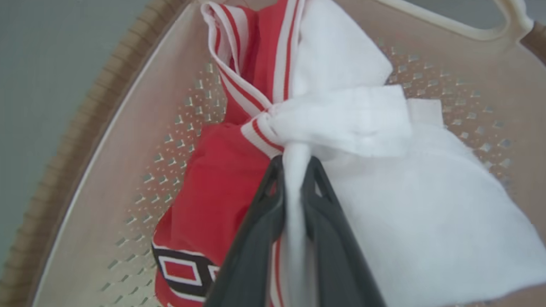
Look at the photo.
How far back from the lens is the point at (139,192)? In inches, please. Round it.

About 6 inches.

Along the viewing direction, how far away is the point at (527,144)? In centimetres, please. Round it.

About 14 centimetres.

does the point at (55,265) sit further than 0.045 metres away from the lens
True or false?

True.

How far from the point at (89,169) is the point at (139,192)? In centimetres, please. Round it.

About 4 centimetres.

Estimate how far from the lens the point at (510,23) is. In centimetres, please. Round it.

About 13 centimetres.

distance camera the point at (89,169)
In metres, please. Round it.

About 0.11 metres.

